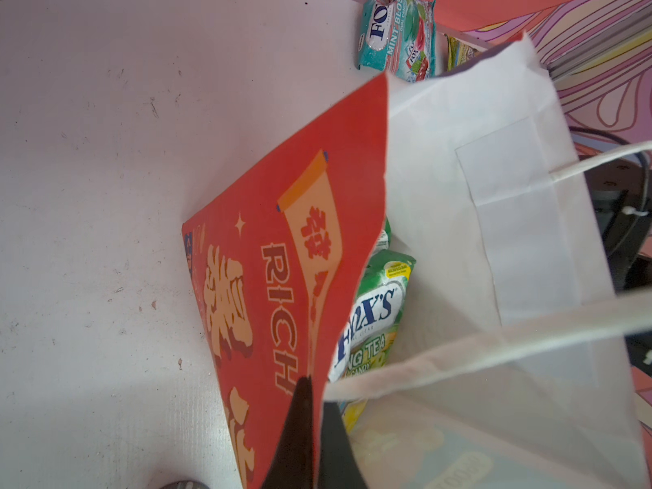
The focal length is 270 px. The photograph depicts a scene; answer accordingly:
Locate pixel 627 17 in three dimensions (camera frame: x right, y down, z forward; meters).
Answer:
(0.593, -0.421, 0.576)

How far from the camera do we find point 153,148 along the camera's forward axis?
11.17 inches

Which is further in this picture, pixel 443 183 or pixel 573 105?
pixel 573 105

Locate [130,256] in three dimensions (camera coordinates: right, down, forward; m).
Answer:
(-0.201, 0.011, 0.267)

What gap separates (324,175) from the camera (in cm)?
8.2

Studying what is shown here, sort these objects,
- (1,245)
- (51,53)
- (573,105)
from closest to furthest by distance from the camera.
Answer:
(1,245)
(51,53)
(573,105)

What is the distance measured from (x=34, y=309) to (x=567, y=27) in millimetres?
962

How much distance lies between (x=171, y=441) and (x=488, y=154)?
0.363 m

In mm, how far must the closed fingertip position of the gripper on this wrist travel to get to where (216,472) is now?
285

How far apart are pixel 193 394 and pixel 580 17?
90.3cm

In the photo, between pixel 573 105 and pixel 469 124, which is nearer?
pixel 469 124

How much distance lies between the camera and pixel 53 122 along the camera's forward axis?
24.7cm

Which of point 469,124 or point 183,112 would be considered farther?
point 183,112

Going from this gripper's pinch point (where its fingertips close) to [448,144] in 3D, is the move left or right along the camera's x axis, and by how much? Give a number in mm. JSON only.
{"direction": "right", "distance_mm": 79}

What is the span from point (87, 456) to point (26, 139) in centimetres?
28.3

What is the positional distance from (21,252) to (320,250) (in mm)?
312

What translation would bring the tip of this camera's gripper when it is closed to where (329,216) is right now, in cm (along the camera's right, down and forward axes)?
(0.8, -5.7, -1.6)

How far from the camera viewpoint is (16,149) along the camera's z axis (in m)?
0.234

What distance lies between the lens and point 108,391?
0.251m

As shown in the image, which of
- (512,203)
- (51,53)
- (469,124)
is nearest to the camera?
(469,124)

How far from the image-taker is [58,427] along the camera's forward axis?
23.4cm

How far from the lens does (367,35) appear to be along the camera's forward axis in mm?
393

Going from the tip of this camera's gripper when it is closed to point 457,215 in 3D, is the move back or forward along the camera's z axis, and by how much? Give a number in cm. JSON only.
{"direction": "forward", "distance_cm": 9.8}

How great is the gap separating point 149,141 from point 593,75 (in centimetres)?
90.5

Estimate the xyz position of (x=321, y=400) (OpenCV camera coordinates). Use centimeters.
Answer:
(-0.2, 4.0, 7.6)

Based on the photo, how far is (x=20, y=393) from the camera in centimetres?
22.4

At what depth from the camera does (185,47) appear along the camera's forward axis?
305mm
